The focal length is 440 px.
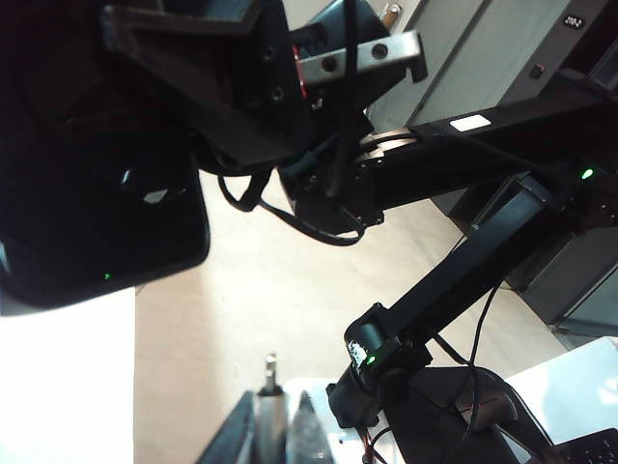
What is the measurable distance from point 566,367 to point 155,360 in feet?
3.768

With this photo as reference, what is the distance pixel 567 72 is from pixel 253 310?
1.573 m

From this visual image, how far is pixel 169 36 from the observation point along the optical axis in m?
0.128

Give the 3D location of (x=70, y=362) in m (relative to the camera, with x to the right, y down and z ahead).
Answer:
(-0.240, 0.126, 0.428)

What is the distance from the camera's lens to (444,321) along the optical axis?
17.95 inches

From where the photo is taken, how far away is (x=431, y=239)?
339.0cm

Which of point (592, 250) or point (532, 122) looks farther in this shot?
point (592, 250)

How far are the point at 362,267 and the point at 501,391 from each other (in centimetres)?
186.3

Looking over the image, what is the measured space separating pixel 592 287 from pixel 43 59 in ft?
10.199

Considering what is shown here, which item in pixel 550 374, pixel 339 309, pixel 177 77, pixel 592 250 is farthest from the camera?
pixel 592 250

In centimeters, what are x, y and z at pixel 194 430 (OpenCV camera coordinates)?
(-35.7, 57.5, 128.2)

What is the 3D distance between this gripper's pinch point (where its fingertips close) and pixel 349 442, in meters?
0.466

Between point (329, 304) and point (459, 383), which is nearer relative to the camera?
point (459, 383)

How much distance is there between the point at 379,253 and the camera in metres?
2.762

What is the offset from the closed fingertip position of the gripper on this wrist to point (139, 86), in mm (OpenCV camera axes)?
(-41, -79, 29)

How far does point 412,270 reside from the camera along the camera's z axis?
2815mm

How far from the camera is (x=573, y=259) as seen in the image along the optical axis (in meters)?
2.730

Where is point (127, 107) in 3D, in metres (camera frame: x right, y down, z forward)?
(-0.054, -0.036, 0.125)

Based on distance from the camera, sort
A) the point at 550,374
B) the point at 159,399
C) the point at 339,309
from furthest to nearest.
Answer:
1. the point at 339,309
2. the point at 159,399
3. the point at 550,374

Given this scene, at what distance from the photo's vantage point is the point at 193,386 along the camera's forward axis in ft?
4.566

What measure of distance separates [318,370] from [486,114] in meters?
1.511

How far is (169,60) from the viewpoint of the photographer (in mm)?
128

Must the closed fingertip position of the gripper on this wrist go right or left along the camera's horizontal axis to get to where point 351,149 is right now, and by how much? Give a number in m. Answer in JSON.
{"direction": "right", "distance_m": 0.032}

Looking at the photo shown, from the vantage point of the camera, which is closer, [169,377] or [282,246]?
[169,377]

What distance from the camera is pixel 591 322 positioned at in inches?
118.01

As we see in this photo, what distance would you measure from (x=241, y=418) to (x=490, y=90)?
380.2cm

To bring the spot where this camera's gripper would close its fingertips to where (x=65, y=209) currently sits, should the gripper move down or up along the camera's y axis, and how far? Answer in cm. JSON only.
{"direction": "up", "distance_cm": 4.5}
